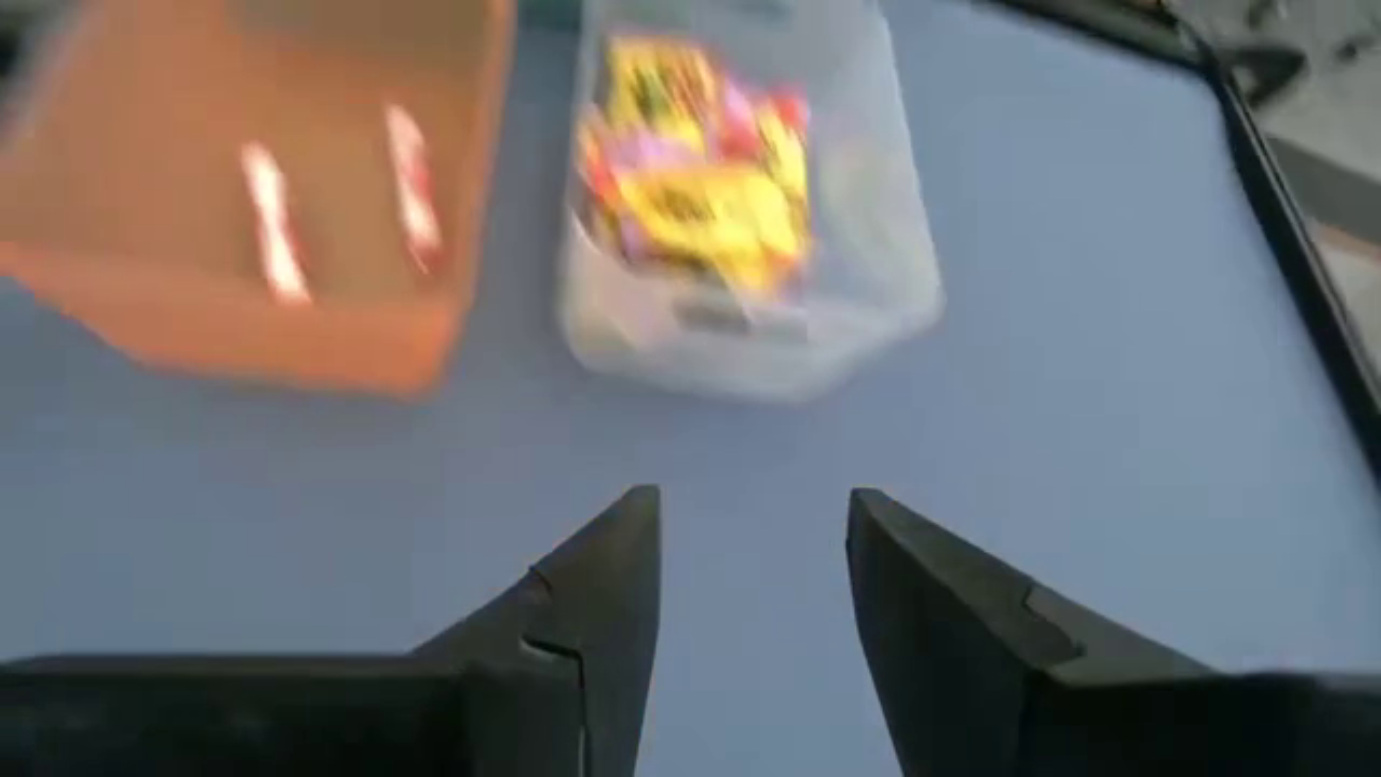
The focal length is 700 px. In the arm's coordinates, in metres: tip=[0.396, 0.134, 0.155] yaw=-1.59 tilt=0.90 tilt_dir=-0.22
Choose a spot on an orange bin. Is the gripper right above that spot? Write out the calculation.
Orange bin: pixel (175, 78)
Spot straight below the gripper: (613, 663)
Offset right in the image ≈ -0.188 m
Offset up in the image ≈ 0.194 m
Image right, in the arm's axes = (cos(yaw), sin(yaw)) = (cos(-1.59), sin(-1.59)) = (-0.019, -1.000)
Image up, in the arm's axes = (-sin(yaw), cos(yaw)) = (1.000, -0.019)
Move = offset right * image right + offset up * image up = -0.188 * (-0.019, -1.000) + 0.194 * (1.000, -0.019) = (0.198, 0.184) m
Goal = tip + move = (0.396, 0.134) + (0.198, 0.184) = (0.594, 0.318) m
Distance to move = sqrt(0.198^2 + 0.184^2) = 0.270 m
Lined up (within 0.02 m)? 0.270 >= 0.02, so no
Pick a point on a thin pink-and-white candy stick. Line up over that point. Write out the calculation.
Thin pink-and-white candy stick: pixel (404, 132)
Spot straight below the gripper: (613, 663)
Offset right in the image ≈ -0.110 m
Offset up in the image ≈ 0.212 m
Image right, in the arm's axes = (cos(yaw), sin(yaw)) = (cos(-1.59), sin(-1.59)) = (-0.019, -1.000)
Image up, in the arm's axes = (-sin(yaw), cos(yaw)) = (1.000, -0.019)
Move = offset right * image right + offset up * image up = -0.110 * (-0.019, -1.000) + 0.212 * (1.000, -0.019) = (0.214, 0.106) m
Goal = tip + move = (0.396, 0.134) + (0.214, 0.106) = (0.610, 0.240) m
Distance to move = sqrt(0.214^2 + 0.106^2) = 0.239 m
Lined up to begin with (within 0.02 m)? 0.239 >= 0.02, so no
